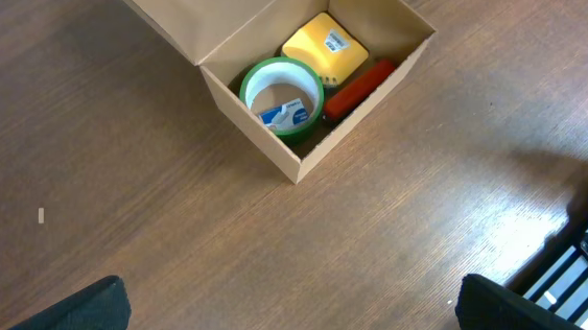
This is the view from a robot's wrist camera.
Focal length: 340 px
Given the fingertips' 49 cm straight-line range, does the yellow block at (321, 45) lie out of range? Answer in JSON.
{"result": false}
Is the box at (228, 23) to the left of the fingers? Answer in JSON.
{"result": true}
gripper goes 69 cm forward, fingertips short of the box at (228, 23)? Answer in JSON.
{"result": false}
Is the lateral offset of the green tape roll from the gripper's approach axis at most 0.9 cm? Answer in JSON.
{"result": false}
